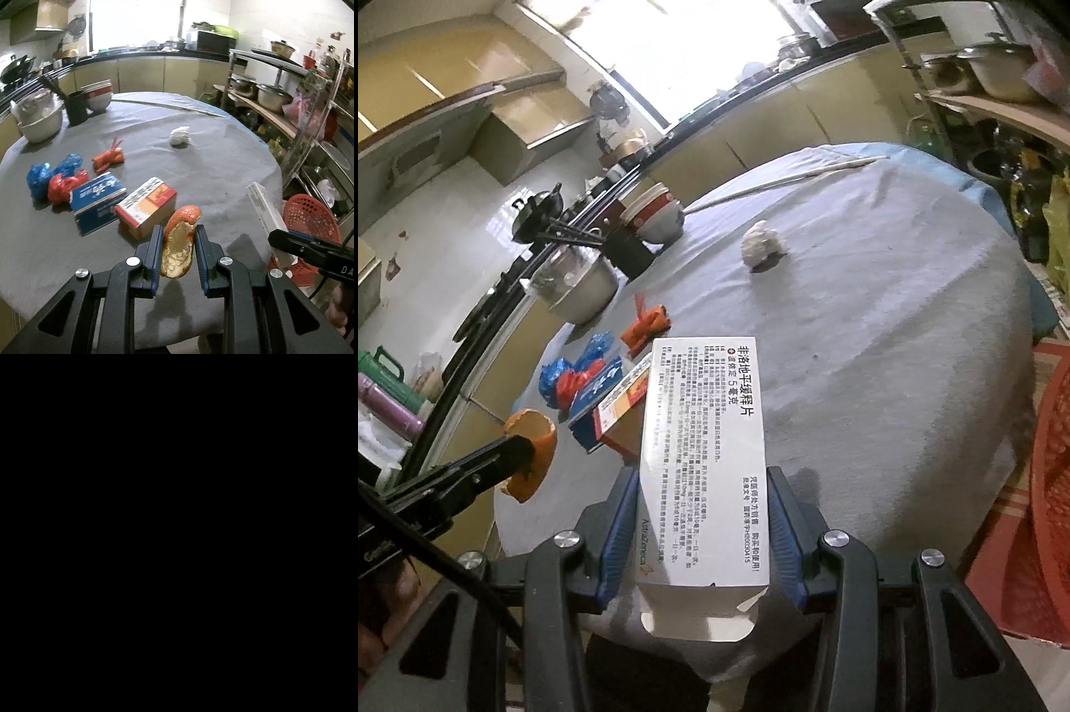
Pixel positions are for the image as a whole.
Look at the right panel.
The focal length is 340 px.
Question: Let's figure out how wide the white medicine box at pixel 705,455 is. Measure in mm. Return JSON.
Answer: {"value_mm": 44}

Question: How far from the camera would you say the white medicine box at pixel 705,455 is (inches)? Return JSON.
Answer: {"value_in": 4.6}

